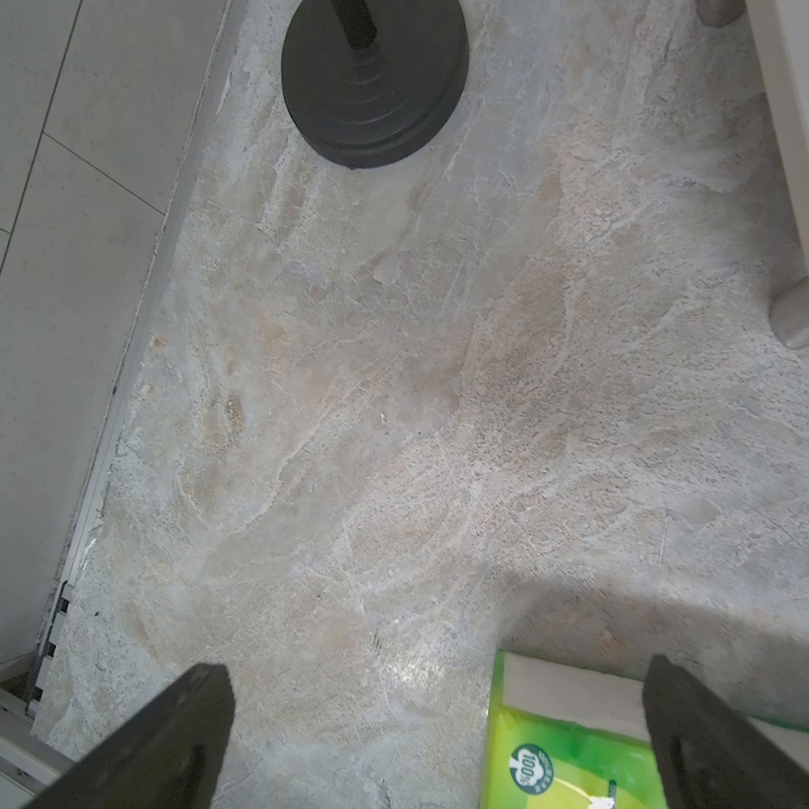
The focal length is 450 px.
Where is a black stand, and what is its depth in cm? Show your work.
Position in the image: (374, 69)
Opposite edges: (282, 84), (464, 84)
Size in pixels = 464 − 282 = 182 px
True size ≈ 10.7 cm
Distance = focal length × true size / size in pixels = 450 × 10.7 / 182 = 26.5 cm
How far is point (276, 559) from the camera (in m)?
0.26
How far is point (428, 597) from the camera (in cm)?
24.0
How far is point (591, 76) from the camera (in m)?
0.24
